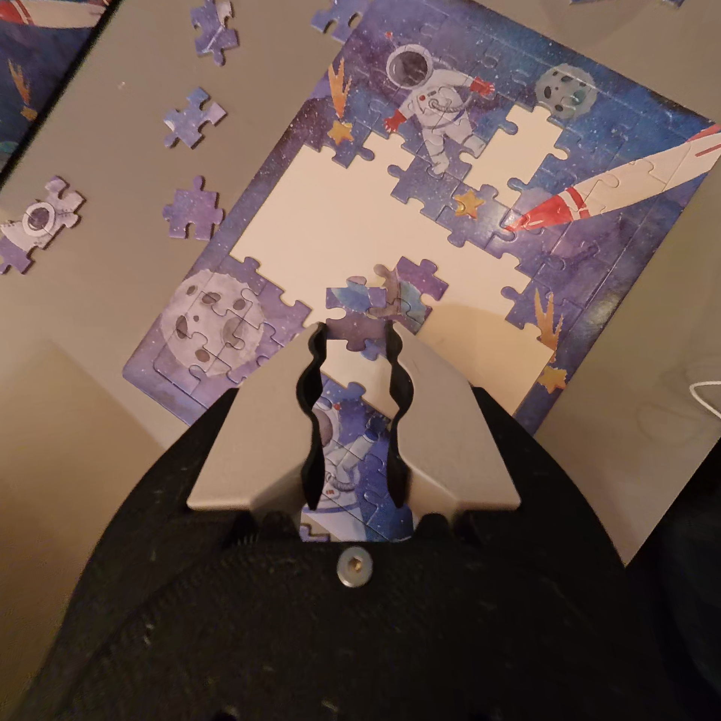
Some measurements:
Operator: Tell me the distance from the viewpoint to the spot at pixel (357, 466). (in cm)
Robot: Looking through the camera, the spot at pixel (357, 466) is about 16.8 centimetres away.
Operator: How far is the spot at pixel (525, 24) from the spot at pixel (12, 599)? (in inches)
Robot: The estimated distance from the spot at pixel (12, 599) to the spot at pixel (525, 24) is 17.8 inches.
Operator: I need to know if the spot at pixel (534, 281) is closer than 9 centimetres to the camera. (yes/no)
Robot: no
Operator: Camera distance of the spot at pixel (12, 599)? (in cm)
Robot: The spot at pixel (12, 599) sits 17.8 centimetres from the camera.
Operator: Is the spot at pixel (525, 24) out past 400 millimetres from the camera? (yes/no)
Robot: no
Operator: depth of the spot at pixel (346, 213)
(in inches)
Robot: Along the camera's viewing axis, the spot at pixel (346, 213) is 7.0 inches out.
